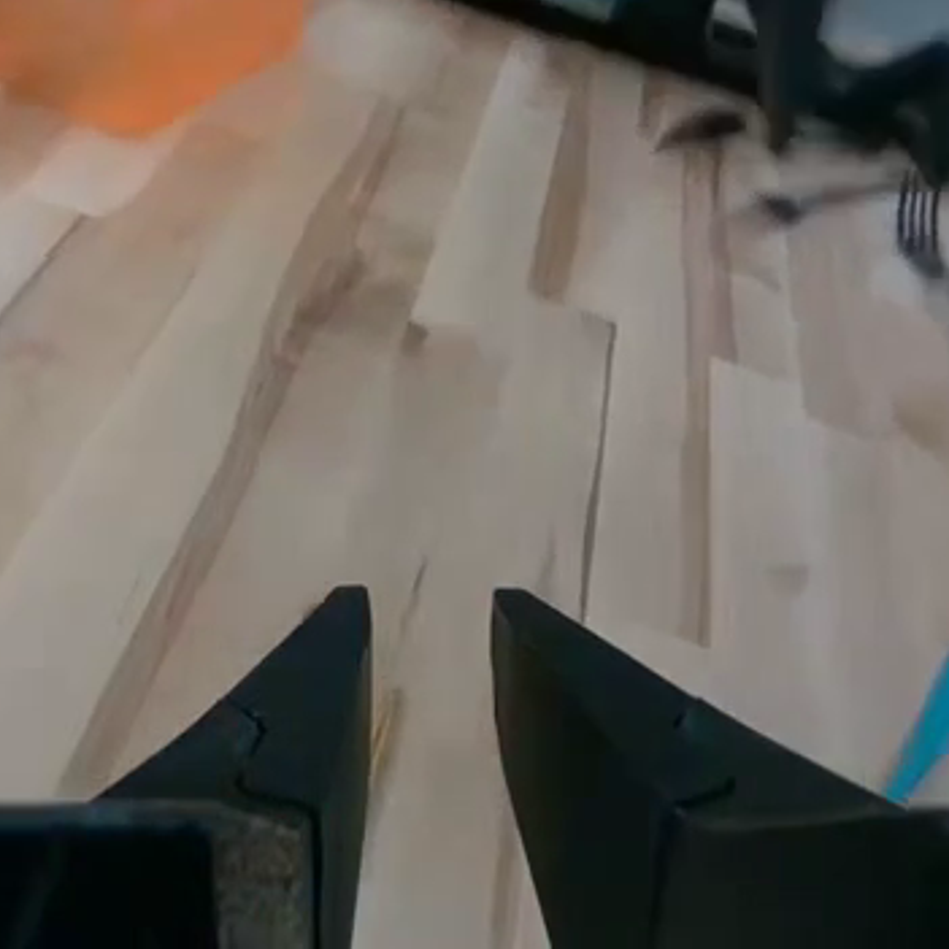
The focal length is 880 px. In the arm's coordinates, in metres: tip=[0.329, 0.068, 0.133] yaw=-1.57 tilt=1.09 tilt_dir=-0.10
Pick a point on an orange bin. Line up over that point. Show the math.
Orange bin: at (120, 47)
Where the gripper would land: (289, 923)
Error right in the picture ≈ -0.097 m
Error up in the picture ≈ 0.318 m
Picture right, in the arm's axes = (cos(yaw), sin(yaw)) = (cos(-1.57), sin(-1.57)) = (0.001, -1.000)
Picture up, in the arm's axes = (-sin(yaw), cos(yaw)) = (1.000, 0.001)
Move = error right × picture right + error up × picture up = -0.097 × (0.001, -1.000) + 0.318 × (1.000, 0.001) = (0.318, 0.097) m
Target = tip + move = (0.329, 0.068) + (0.318, 0.097) = (0.647, 0.165) m
Length of the move = √(0.318² + 0.097²) = 0.332 m
Lined up before moving (within 0.02 m)? 0.332 ≥ 0.02, so no
